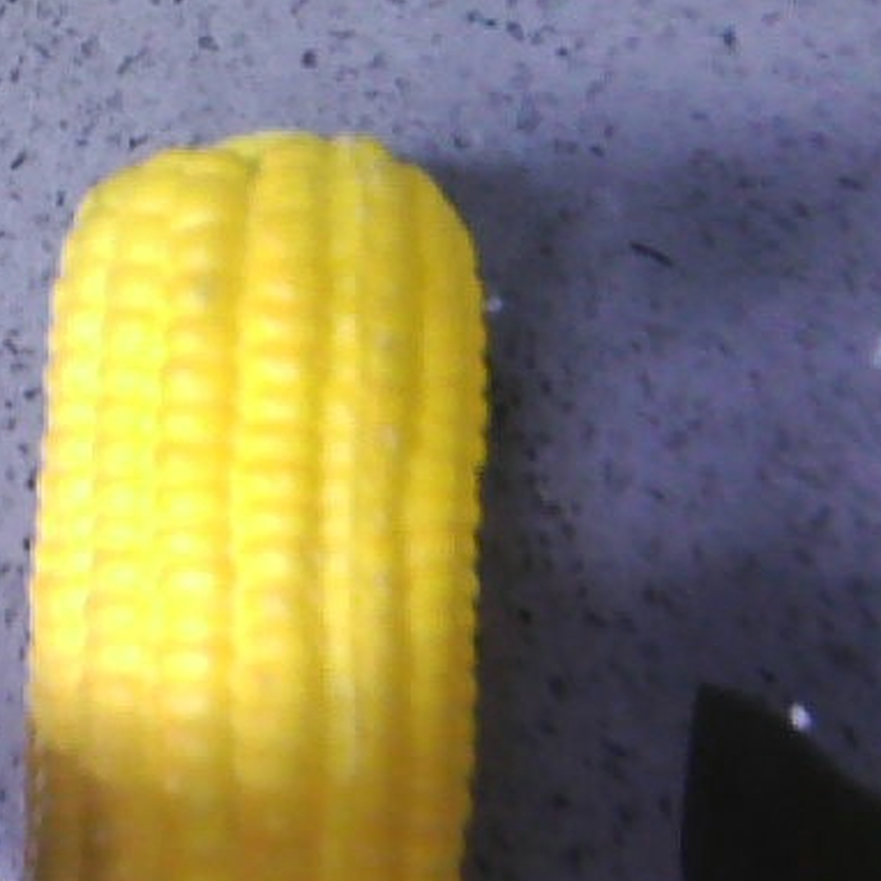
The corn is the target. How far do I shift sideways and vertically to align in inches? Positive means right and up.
[-0.3, +1.0]
